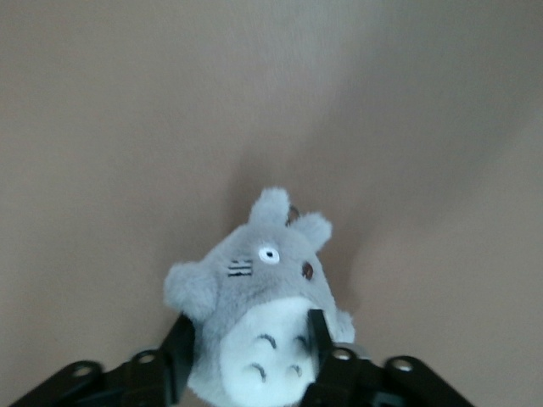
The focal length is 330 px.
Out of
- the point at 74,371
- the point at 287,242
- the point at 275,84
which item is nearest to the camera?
the point at 74,371

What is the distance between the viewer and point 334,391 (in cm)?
8.8

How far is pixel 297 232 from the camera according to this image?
0.166 meters

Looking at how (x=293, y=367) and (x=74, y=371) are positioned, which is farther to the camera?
(x=293, y=367)

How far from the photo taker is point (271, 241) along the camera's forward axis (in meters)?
0.152

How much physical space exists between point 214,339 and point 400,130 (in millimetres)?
152

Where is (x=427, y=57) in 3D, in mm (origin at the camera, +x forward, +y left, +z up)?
(185, -88, 84)

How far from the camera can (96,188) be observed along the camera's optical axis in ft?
0.660

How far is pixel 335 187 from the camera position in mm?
199

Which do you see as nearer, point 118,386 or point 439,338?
point 118,386

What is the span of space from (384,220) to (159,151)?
0.470ft

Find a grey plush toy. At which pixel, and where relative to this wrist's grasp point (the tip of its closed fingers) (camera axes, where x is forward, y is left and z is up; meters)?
(259,327), offset (-0.033, -0.005, 0.011)

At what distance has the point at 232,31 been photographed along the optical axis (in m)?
0.185

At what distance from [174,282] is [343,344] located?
7.2cm

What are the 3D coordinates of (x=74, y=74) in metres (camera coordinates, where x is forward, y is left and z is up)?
(0.190, 0.117, 0.076)

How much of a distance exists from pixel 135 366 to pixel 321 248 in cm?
12.5

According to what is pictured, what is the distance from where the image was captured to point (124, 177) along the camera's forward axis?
200 mm

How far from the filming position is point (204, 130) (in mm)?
195
